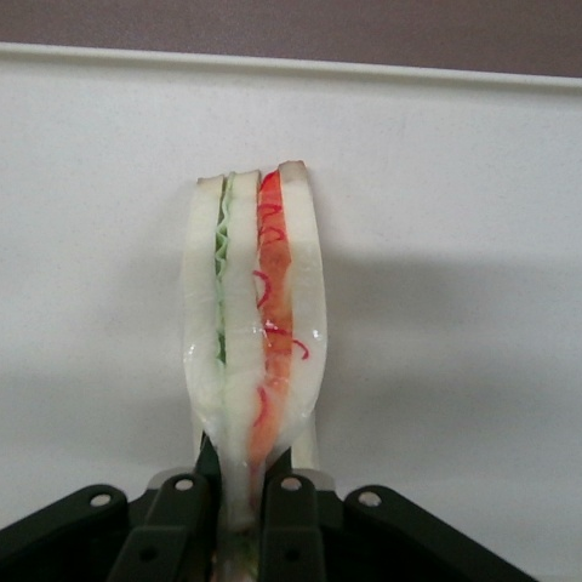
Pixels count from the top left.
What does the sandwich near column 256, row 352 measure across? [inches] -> Around 1.8 inches across.
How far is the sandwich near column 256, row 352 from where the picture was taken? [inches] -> That's 5.7 inches.
